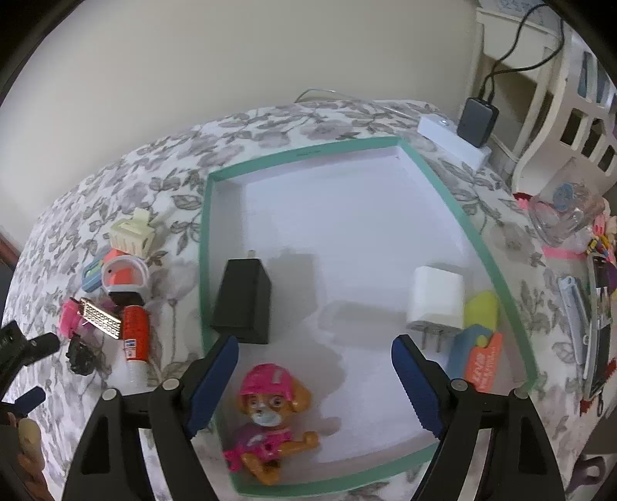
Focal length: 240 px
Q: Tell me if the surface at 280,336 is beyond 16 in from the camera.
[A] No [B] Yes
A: A
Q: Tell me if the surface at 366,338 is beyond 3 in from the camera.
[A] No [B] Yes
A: B
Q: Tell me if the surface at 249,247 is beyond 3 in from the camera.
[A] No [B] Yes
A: B
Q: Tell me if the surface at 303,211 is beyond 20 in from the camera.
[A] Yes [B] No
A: B
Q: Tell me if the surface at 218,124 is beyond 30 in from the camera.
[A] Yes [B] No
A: B
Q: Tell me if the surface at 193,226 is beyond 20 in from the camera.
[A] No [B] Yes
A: A
